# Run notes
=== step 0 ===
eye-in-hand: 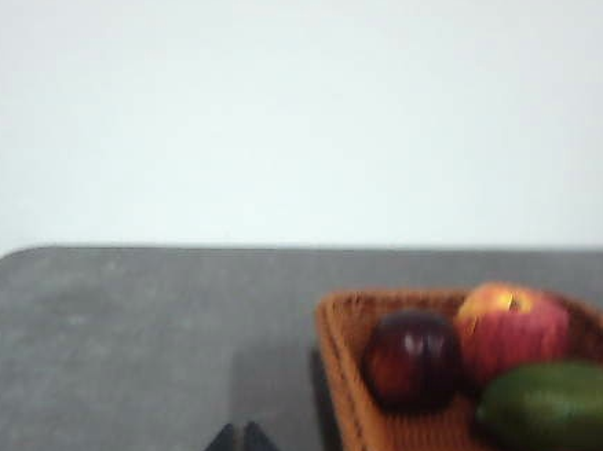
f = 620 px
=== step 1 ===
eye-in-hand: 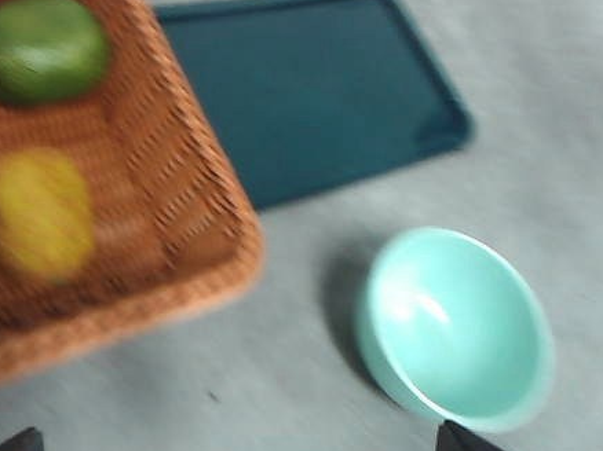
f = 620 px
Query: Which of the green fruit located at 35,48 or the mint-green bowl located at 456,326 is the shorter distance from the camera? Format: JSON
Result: {"value": "green fruit"}
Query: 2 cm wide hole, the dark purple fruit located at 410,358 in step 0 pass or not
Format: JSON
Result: {"value": false}
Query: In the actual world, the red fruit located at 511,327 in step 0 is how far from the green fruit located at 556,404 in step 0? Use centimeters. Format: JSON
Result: {"value_cm": 6.1}
